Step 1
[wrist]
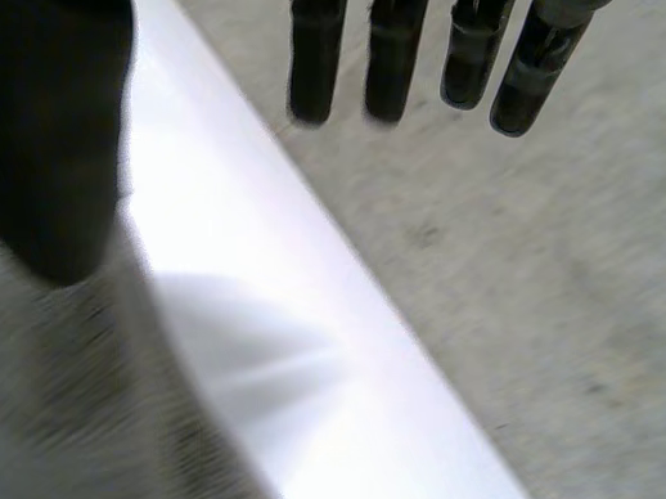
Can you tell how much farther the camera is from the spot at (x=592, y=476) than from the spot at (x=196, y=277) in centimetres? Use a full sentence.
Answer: The difference in camera distance, the spot at (x=592, y=476) minus the spot at (x=196, y=277), is 12.7 cm.
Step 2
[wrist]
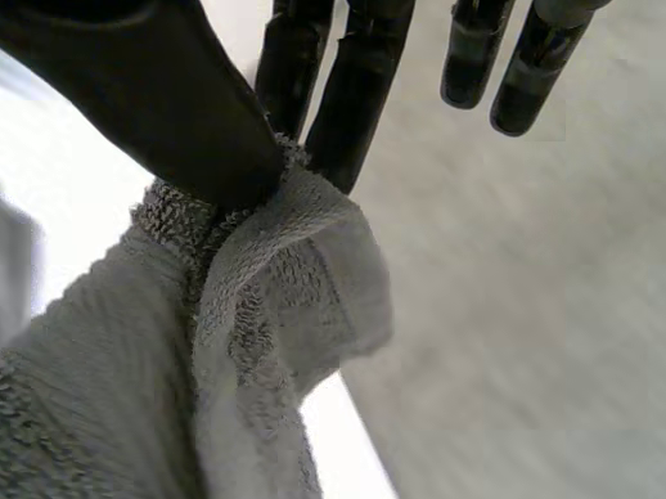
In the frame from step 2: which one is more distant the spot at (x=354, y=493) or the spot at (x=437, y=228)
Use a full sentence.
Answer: Of the spot at (x=354, y=493) and the spot at (x=437, y=228), the camera is farther from the spot at (x=437, y=228).
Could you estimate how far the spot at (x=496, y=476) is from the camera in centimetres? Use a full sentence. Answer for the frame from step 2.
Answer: The spot at (x=496, y=476) appears at a camera distance of 53.1 cm.
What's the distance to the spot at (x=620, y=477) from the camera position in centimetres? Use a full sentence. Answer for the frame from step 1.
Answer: The spot at (x=620, y=477) has a depth from the camera of 44.0 cm.
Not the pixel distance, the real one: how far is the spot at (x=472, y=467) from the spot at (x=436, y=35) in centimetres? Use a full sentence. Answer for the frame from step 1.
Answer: Measured point to point, the spot at (x=472, y=467) and the spot at (x=436, y=35) are 41.6 cm apart.
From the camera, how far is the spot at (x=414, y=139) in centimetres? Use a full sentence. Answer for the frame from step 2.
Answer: The spot at (x=414, y=139) lies at roughly 70.3 cm from the camera.
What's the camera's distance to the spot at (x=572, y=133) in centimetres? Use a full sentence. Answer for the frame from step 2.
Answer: The camera sees the spot at (x=572, y=133) at a depth of 59.9 cm.
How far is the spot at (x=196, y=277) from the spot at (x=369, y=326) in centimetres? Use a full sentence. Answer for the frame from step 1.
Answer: From the spot at (x=196, y=277) to the spot at (x=369, y=326) it is 18.6 cm.
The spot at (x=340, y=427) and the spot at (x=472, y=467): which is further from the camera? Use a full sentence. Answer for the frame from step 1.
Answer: For the spot at (x=340, y=427) versus the spot at (x=472, y=467), the deeper object is the spot at (x=472, y=467).
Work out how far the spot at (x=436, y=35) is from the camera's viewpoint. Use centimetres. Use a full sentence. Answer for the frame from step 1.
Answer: Seen from the camera, the spot at (x=436, y=35) lies at a depth of 52.6 cm.
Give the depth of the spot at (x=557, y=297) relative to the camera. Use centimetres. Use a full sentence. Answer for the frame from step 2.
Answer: The spot at (x=557, y=297) lies at roughly 55.5 cm from the camera.
